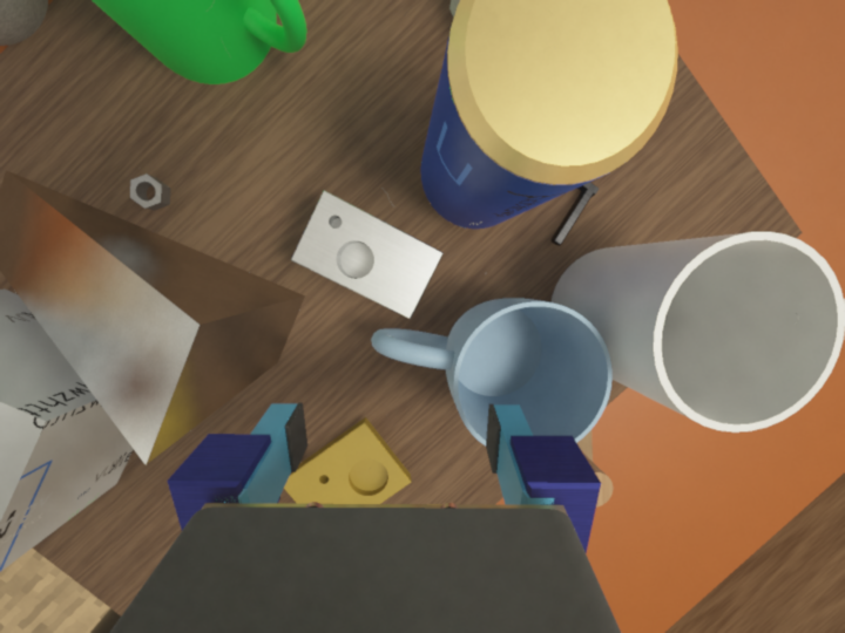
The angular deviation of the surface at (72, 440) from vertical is 0 deg.
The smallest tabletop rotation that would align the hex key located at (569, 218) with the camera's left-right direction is 58 deg.
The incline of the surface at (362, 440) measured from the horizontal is 0 deg.
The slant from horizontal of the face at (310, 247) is 0 deg.
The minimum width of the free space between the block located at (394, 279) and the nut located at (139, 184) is 84 mm.
